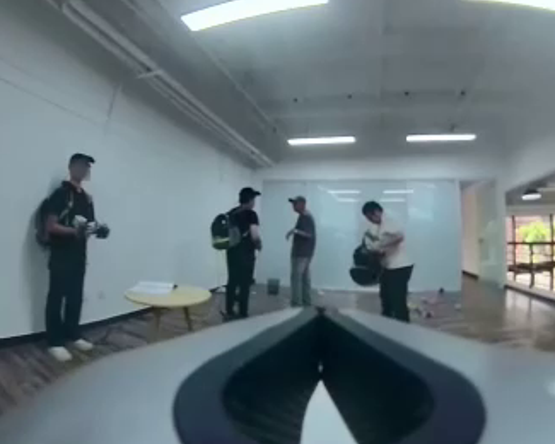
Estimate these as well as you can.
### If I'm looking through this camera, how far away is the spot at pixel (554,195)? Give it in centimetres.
355.9 cm

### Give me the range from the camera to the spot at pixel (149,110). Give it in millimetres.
2713 mm

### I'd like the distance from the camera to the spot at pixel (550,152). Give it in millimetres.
2483 mm

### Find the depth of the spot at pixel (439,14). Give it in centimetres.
191.5 cm

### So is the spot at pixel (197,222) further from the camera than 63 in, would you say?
yes

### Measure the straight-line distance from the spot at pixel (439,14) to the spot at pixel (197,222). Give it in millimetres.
4039 mm

